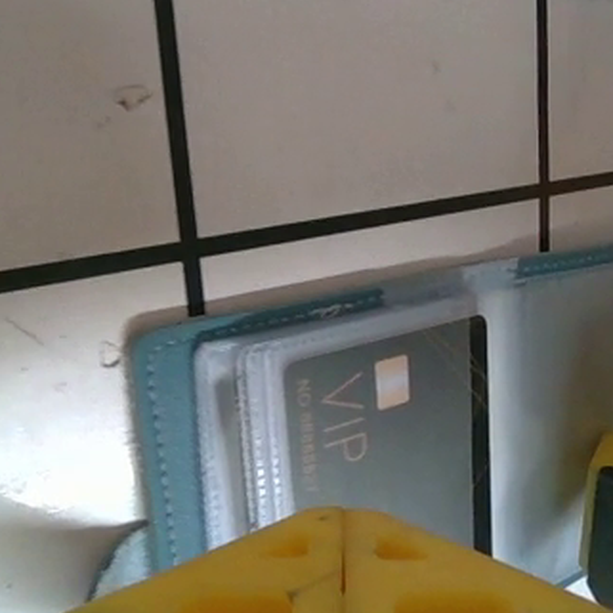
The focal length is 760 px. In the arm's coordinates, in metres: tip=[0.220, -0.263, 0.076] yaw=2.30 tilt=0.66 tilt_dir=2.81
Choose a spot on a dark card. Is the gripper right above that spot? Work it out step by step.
Dark card: at (386, 415)
Spot straight below the gripper: (158, 410)
Error right in the image ~ 0.052 m
Error up in the image ~ -0.011 m
Image right, in the arm's axes = (cos(yaw), sin(yaw)) = (cos(2.30), sin(2.30)) = (-0.666, 0.746)
Image up, in the arm's axes = (-sin(yaw), cos(yaw)) = (-0.746, -0.666)
Move = error right * image right + error up * image up = 0.052 * (-0.666, 0.746) + (-0.011) * (-0.746, -0.666) = (-0.026, 0.046) m
New position = tip + move = (0.220, -0.263) + (-0.026, 0.046) = (0.194, -0.217) m
Distance to move = sqrt((-0.026)**2 + 0.046**2) = 0.053 m
Lined up (within 0.02 m)? 0.053 >= 0.02, so no
